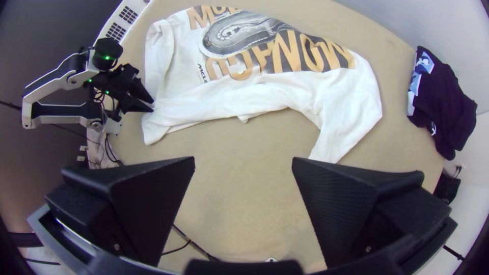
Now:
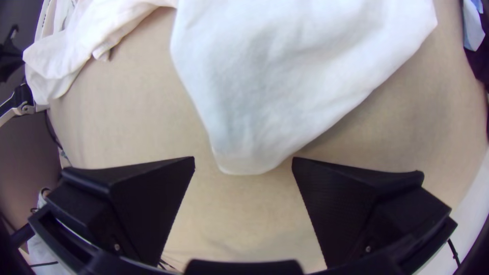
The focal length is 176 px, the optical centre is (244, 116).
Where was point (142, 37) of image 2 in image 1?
[274, 118]
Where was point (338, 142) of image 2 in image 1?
[348, 161]
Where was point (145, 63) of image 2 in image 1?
[276, 130]
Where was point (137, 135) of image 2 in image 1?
[262, 163]
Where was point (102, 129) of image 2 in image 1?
[225, 159]
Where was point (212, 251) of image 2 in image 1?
[286, 234]
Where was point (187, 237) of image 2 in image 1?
[272, 227]
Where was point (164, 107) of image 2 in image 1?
[284, 150]
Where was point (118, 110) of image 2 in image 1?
[250, 149]
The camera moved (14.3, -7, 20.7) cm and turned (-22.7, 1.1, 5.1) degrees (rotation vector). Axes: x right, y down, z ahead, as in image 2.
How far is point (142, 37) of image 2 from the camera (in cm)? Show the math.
Match in image 1: (274, 118)
Lens distortion: too large to triangulate
Depth by eye ≈ 12.9 cm
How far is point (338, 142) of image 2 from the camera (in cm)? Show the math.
Match in image 1: (348, 161)
Lens distortion: too large to triangulate
Depth by eye ≈ 11.1 cm
